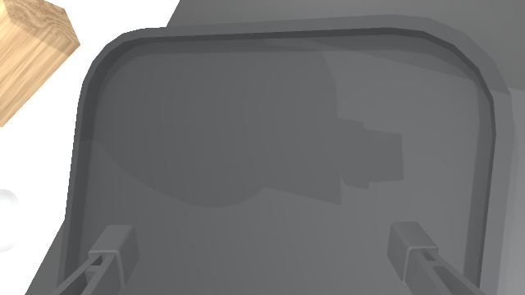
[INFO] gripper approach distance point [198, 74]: 4.5 inches
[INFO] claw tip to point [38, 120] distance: 9.7 inches
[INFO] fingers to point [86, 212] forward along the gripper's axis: 4.6 inches
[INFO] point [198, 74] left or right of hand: left
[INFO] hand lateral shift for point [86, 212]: 4.8 inches left
